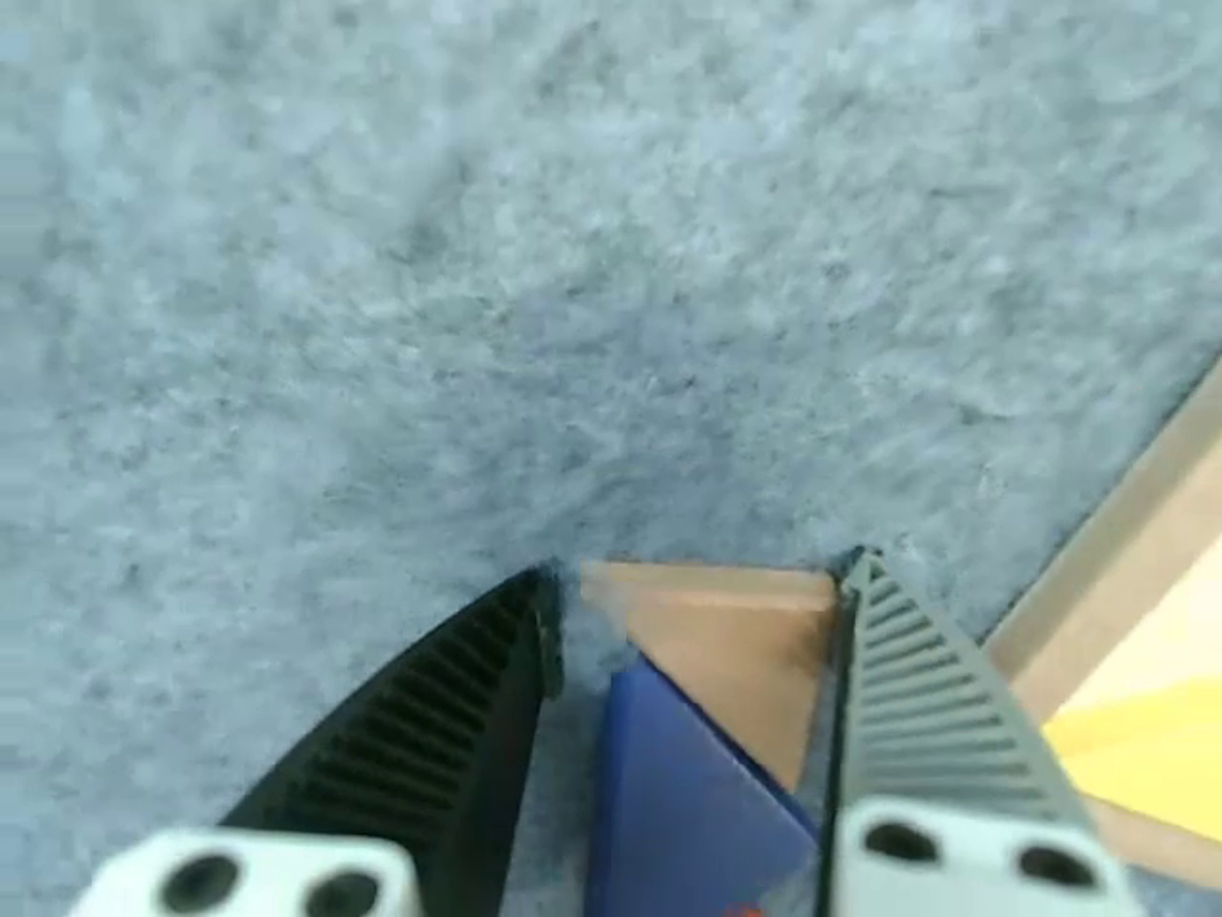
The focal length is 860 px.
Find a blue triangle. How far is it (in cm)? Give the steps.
Location: (697, 831)
Edges: (597, 786), (795, 804)
Size in the image = √((795 - 597)² + (804 - 786)²) = 199 px
Physical size ≈ 2.9 cm
Depth = focal length · physical size / size in the image = 860 · 2.9 / 199 = 12.5 cm
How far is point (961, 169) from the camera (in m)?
0.094
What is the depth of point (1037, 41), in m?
0.088
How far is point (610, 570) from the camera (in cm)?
11.4
